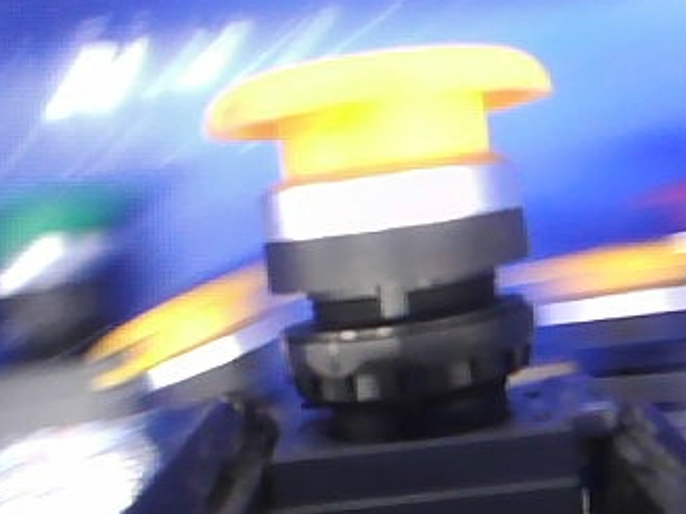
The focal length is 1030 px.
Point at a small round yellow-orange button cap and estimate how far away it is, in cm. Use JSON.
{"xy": [387, 109], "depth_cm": 10.5}
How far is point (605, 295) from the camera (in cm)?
24.4
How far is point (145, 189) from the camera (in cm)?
27.5
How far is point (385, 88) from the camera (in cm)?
10.3
